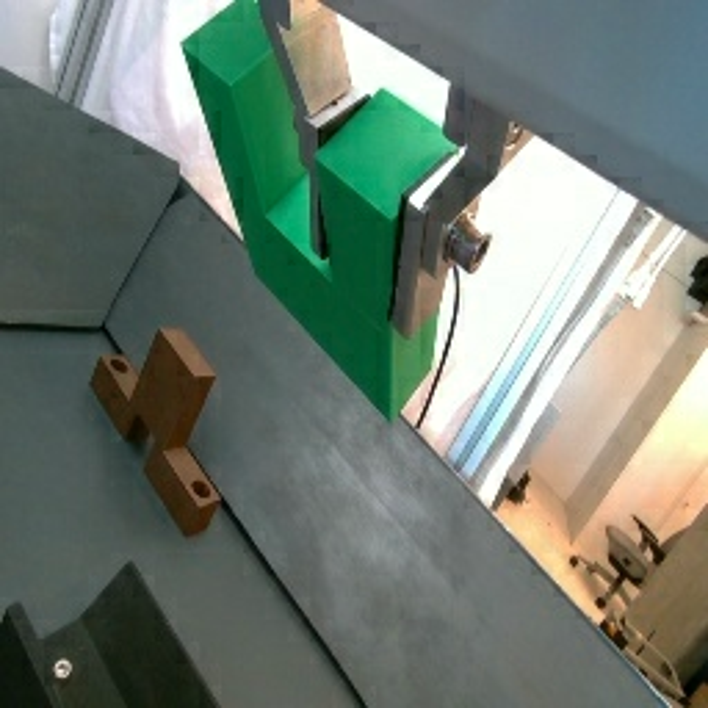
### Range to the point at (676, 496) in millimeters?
roughly 3787 millimeters

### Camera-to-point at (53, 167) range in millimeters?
roughly 490 millimeters

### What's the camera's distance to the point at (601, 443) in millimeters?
roughly 4124 millimeters

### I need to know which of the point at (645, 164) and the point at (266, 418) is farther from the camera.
the point at (266, 418)

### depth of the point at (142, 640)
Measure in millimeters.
roughly 292 millimeters

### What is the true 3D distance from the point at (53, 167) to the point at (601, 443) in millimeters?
roughly 4648 millimeters

